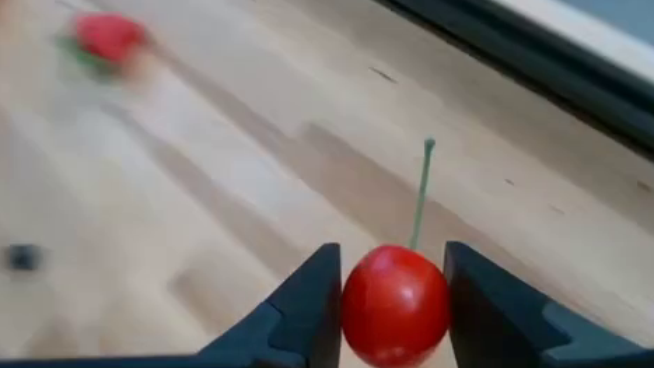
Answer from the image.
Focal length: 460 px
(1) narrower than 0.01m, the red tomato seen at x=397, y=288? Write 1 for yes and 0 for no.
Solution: 0
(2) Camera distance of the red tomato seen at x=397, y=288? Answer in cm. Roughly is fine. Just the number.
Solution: 9
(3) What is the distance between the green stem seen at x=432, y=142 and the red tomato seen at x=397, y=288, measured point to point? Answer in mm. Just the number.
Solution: 134
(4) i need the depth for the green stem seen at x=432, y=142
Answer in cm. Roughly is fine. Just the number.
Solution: 21
